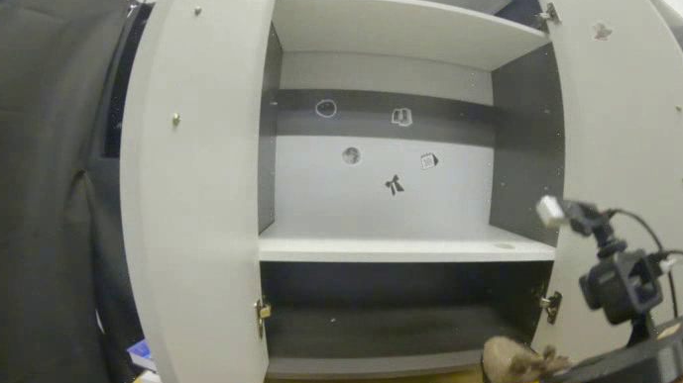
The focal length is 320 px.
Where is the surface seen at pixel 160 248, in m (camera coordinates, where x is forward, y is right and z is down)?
(0.156, -0.104, 0.033)

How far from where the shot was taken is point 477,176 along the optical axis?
0.675 meters

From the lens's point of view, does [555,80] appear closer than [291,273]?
Yes

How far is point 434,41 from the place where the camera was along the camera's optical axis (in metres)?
0.558

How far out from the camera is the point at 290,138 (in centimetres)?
65.9

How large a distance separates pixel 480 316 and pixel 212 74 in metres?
0.628

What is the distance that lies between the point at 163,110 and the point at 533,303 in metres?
0.597

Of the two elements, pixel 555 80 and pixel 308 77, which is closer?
pixel 555 80

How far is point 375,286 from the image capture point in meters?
0.647

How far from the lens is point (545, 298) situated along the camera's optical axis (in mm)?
420

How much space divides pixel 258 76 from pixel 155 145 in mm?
267

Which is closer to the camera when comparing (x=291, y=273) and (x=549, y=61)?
(x=549, y=61)

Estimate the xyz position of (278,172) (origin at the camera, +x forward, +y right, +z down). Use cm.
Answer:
(66.2, -13.4, -4.8)

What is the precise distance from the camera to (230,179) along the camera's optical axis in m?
0.294

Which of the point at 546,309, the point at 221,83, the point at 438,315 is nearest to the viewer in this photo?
the point at 221,83

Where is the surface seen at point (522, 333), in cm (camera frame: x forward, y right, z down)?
(45.5, 33.7, 28.0)

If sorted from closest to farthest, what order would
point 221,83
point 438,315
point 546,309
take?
point 221,83
point 546,309
point 438,315

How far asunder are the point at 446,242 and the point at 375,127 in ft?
1.072

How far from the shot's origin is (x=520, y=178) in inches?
22.21

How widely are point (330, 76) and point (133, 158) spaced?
0.587 metres

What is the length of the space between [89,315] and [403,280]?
3.302ft

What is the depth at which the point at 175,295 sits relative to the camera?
0.556ft

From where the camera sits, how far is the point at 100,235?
78.6 cm
